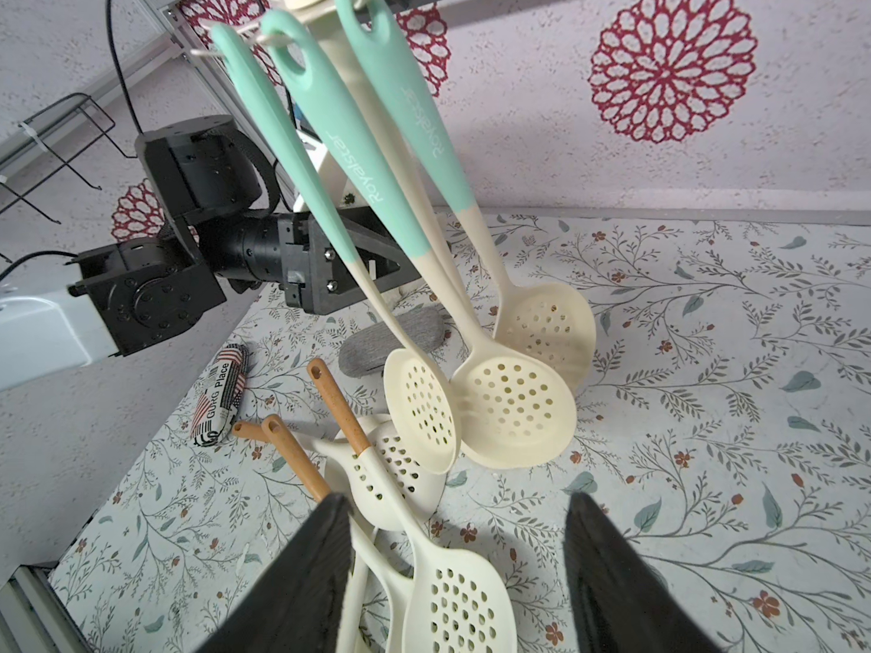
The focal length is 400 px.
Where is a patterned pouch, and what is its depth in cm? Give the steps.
Position in the image: (218, 397)
Opposite edges: (205, 446), (236, 344)
Span in pixels = √((236 − 205)² + (446 − 344)²) = 107 px
Real span ≈ 15.6 cm
Distance = focal length × real span ÷ span in pixels = 400 × 15.6 ÷ 107 = 58.3 cm
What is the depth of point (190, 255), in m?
0.291
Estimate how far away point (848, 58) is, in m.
0.387
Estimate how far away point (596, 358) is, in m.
0.463
